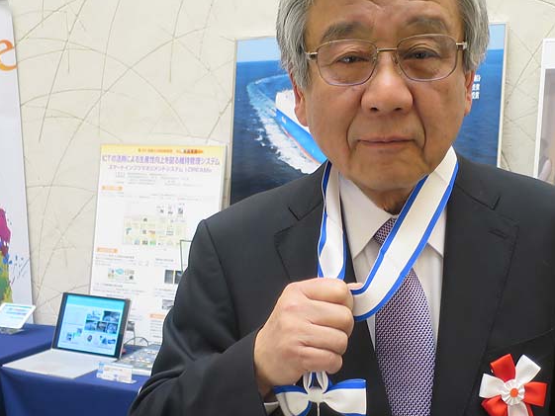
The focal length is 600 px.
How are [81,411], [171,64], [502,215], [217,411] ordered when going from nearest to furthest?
[217,411] → [502,215] → [81,411] → [171,64]

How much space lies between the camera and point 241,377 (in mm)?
755

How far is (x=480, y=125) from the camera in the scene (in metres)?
2.37

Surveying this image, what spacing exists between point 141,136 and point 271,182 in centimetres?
83

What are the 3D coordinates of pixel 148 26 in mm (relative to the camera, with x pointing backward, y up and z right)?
(-3185, 898, -623)

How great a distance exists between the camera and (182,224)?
297cm

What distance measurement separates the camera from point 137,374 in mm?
2650

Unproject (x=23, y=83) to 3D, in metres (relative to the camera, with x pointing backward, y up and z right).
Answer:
(-3.58, 0.67, -1.37)

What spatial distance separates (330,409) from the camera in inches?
32.5

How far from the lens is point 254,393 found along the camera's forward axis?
74 cm

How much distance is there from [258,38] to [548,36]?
4.18 feet

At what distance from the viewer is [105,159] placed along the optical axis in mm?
3269

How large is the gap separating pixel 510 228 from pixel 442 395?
29 cm

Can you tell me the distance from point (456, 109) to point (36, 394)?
2.52 metres

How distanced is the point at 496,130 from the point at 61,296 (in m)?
2.48

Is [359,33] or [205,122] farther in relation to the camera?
[205,122]

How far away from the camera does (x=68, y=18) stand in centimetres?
341

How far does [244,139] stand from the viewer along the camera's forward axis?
9.41 ft

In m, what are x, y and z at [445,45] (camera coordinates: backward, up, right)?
(-0.81, 0.22, 0.23)

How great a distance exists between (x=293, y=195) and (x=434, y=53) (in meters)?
0.34

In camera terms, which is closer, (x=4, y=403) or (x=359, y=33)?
(x=359, y=33)

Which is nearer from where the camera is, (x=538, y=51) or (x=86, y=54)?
(x=538, y=51)

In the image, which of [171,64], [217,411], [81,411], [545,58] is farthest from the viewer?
[171,64]
